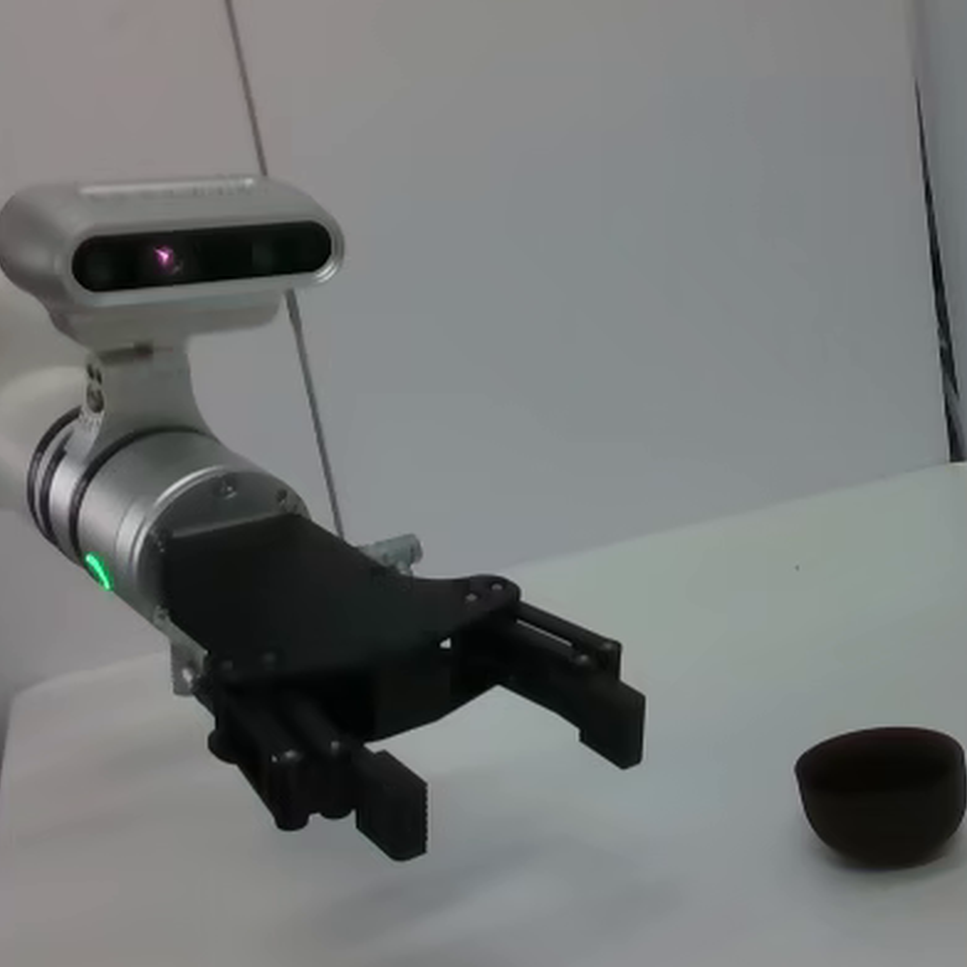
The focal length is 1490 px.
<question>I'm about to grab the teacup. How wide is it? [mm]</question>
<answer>49 millimetres</answer>
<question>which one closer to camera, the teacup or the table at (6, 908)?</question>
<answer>the teacup</answer>
